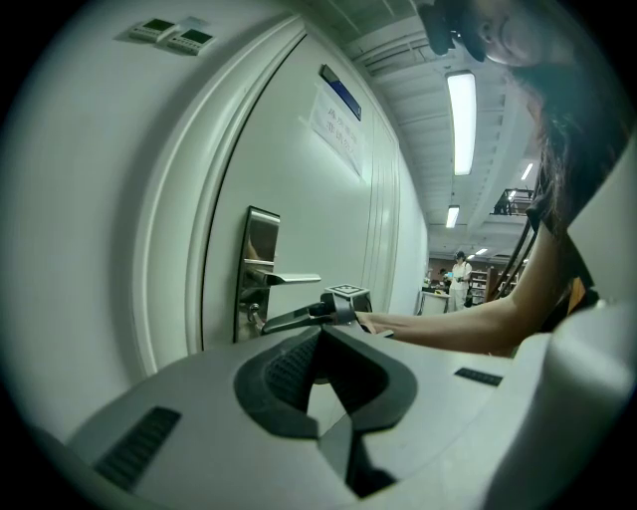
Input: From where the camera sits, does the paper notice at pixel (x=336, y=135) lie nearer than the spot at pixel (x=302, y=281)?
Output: no
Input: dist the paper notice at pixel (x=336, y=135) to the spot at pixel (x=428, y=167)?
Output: 2065 mm
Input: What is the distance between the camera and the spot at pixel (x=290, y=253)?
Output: 341 mm
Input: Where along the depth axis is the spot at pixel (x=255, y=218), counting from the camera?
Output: 264 mm
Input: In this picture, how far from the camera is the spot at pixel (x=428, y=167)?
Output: 1650 mm
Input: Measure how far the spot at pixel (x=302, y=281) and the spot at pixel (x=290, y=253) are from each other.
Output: 83 mm
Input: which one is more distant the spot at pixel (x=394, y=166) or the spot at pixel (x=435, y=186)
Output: the spot at pixel (x=435, y=186)
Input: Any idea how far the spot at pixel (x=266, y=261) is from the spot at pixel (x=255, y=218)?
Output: 85 mm
